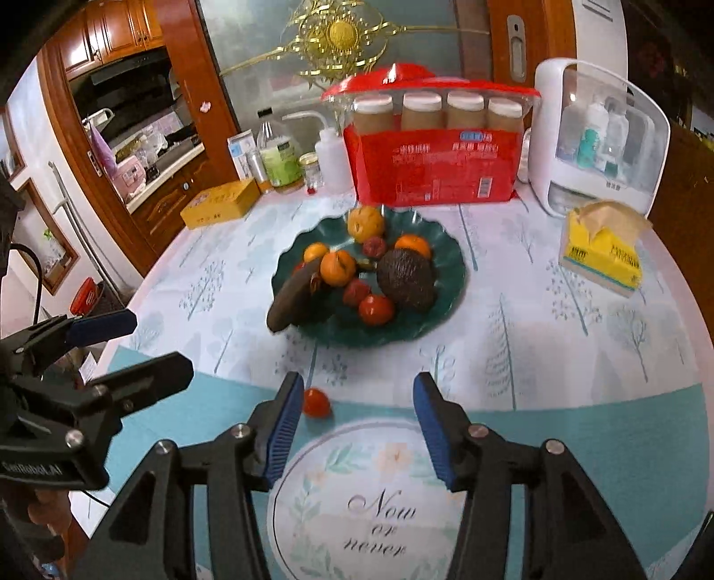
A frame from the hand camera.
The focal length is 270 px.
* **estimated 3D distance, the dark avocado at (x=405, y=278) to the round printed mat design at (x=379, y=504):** 8.4 in
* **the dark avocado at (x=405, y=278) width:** 2.4 in
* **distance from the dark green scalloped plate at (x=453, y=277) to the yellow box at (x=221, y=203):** 18.7 in
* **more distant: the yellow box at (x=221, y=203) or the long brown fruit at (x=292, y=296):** the yellow box
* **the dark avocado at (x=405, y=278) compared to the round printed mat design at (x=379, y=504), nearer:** the round printed mat design
